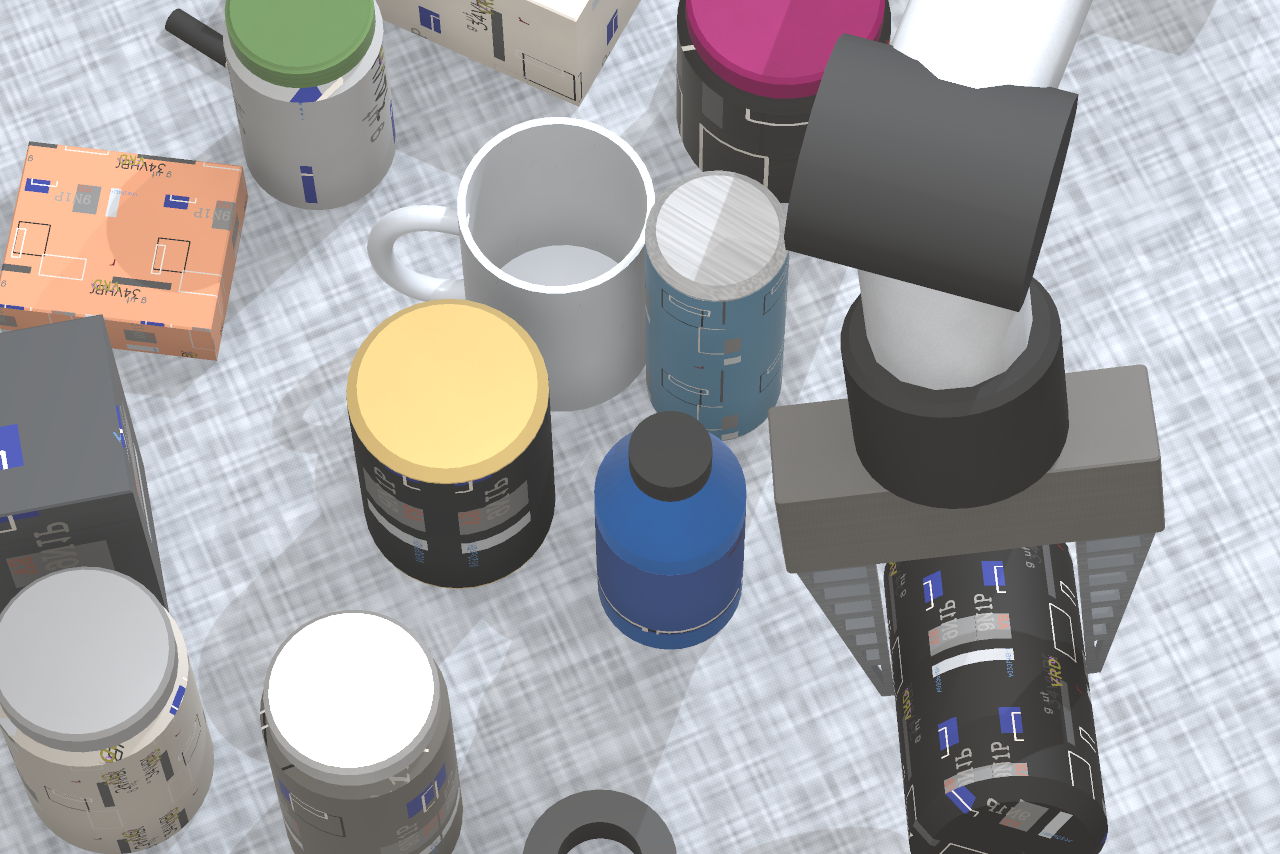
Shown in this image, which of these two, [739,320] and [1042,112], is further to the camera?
[739,320]

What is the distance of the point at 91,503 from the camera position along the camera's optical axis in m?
1.530

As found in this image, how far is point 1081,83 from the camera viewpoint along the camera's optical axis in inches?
68.87

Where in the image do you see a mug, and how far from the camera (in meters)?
(547, 234), 1.706 meters

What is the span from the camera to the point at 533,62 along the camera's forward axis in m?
1.730

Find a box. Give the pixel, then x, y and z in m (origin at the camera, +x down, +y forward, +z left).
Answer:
(124, 247), at (-0.070, 1.690, 0.201)

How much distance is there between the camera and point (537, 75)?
1.738 meters

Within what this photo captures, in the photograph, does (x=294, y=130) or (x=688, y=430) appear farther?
(x=294, y=130)

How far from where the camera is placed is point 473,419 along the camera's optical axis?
5.147ft

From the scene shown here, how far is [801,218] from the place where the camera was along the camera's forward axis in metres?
1.287

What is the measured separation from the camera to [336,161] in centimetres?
168.6

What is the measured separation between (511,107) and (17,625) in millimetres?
342

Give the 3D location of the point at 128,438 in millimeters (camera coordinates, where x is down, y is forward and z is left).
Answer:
(4, 1581, 187)

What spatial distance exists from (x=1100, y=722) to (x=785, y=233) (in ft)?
1.325

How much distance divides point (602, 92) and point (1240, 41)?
0.853 ft

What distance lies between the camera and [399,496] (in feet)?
5.204

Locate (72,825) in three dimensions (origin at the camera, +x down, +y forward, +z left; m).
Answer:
(0.146, 1.588, 0.208)

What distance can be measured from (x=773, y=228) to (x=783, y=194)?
0.143 metres
